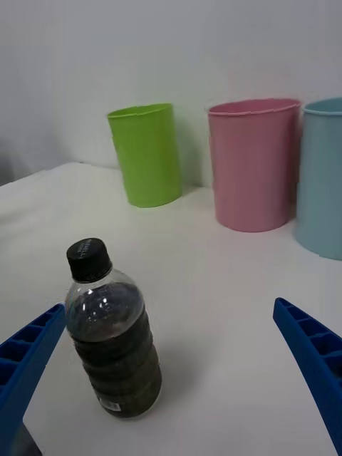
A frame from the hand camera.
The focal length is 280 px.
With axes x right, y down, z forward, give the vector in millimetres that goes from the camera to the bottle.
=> (-46, 71, 216)
